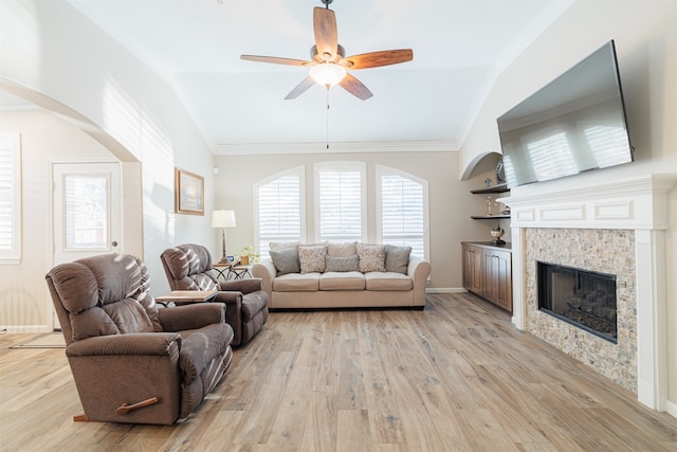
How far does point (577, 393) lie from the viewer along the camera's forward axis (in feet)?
7.73

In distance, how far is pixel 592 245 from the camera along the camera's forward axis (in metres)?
2.75

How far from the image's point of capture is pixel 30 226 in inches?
153

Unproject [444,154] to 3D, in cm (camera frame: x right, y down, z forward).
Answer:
(197, -133, 585)

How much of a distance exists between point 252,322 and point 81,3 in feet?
11.0

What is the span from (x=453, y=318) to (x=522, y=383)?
176 centimetres

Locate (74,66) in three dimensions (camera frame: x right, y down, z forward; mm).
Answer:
(-2284, -1382, 2732)

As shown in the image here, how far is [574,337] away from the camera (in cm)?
294

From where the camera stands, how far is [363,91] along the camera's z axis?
3.28m

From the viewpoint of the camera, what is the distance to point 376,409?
2.19 metres

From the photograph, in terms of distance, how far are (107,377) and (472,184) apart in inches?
227

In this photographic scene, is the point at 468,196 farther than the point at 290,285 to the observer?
Yes

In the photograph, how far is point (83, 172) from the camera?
154 inches

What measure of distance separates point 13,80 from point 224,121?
318 cm

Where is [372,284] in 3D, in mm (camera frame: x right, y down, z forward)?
(508, 860, 4668)

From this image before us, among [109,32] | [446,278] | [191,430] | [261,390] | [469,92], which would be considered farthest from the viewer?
[446,278]

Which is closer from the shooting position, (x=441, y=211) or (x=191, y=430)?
(x=191, y=430)

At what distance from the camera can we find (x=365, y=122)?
5281mm

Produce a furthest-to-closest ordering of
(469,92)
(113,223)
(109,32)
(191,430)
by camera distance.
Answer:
(469,92) → (113,223) → (109,32) → (191,430)

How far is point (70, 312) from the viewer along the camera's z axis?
201 cm

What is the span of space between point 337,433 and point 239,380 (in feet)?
3.49

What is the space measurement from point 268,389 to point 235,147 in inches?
180

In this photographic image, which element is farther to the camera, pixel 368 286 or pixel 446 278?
pixel 446 278
